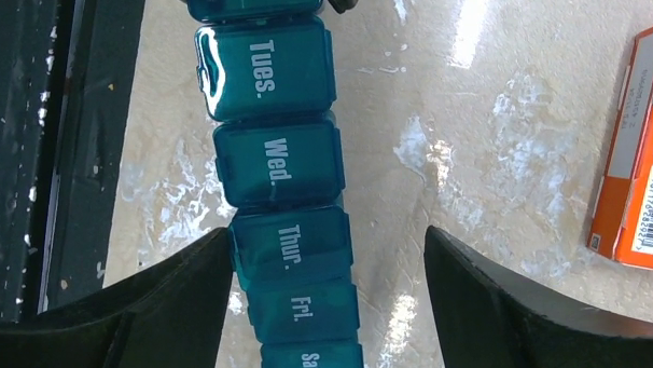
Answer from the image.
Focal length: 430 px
Robot self-check: advance 0.03 m in gripper direction; still short of the orange box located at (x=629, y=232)? Answer yes or no.
no
left or right for the orange box
Right, no doubt.
